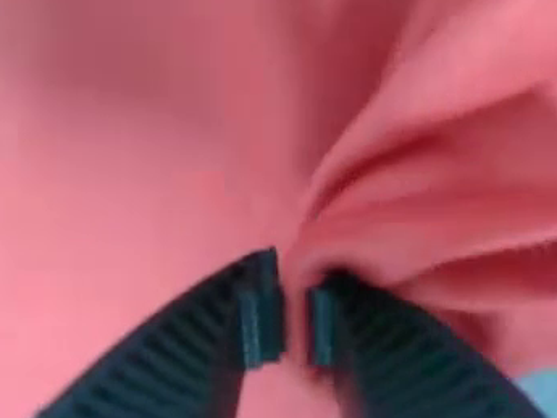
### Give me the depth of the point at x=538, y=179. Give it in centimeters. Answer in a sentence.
From where the picture was taken, the point at x=538, y=179 is about 11.5 cm away.

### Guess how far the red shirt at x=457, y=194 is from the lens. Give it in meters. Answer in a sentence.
From where the picture was taken, the red shirt at x=457, y=194 is about 0.118 m away.

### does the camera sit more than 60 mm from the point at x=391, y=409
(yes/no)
yes

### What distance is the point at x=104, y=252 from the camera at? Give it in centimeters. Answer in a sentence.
The camera sees the point at x=104, y=252 at a depth of 16.7 cm.

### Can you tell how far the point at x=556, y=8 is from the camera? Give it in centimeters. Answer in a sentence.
From the lens, the point at x=556, y=8 is about 11.6 cm away.

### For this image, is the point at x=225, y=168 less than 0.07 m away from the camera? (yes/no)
no

